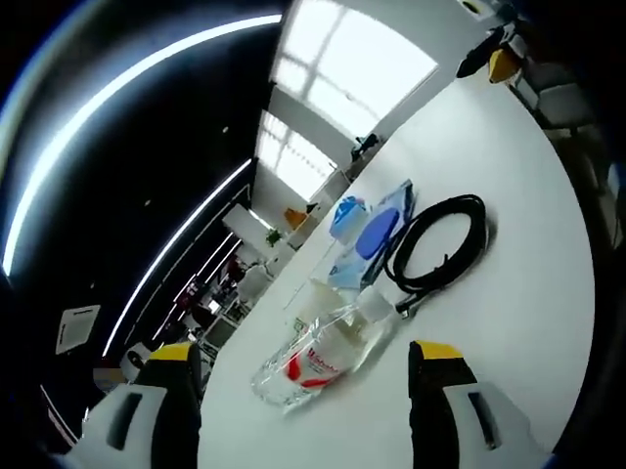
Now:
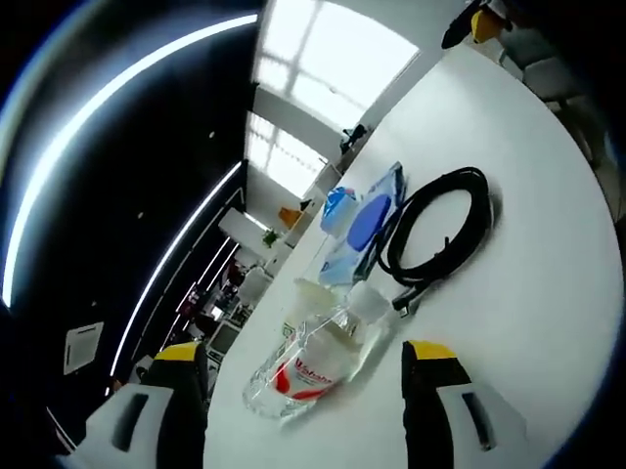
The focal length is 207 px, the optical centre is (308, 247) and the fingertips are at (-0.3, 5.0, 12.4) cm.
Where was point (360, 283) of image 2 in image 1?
[369, 287]
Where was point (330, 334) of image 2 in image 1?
[338, 331]
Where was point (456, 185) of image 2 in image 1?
[458, 209]
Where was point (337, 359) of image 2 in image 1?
[343, 352]
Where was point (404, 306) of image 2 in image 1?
[405, 309]
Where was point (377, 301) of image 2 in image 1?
[382, 304]
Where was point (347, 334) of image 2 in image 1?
[354, 332]
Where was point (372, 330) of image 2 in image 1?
[376, 329]
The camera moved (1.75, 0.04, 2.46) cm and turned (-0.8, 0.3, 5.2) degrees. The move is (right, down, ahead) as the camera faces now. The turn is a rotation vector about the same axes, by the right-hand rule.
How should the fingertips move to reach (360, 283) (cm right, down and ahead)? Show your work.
Same point in image 1: (369, 287)
Lens distortion: too large to triangulate
Depth: about 15.8 cm
Right of the camera = (x - centre x) * depth / focal length = (360 - 308) * 15.8 / 207 = 4.0 cm
Down from the camera = (y - centre y) * depth / focal length = (283 - 247) * 15.8 / 207 = 2.7 cm
From the fingertips = (right, down, depth) - fingertips = (4.0, 2.7, 15.8) - (-0.3, 5.0, 12.4) = (4.3, -2.3, 3.4) cm
Between the fingers? no
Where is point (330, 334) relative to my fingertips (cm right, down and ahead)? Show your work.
Same point in image 1: (338, 331)
Lens distortion: too large to triangulate
Depth: about 15.2 cm
Right of the camera: about 1.7 cm
Down from the camera: about 6.8 cm
From the fingertips = (right, down, depth) - fingertips = (1.7, 6.8, 15.2) - (-0.3, 5.0, 12.4) = (2.0, 1.8, 2.8) cm
Between the fingers? no
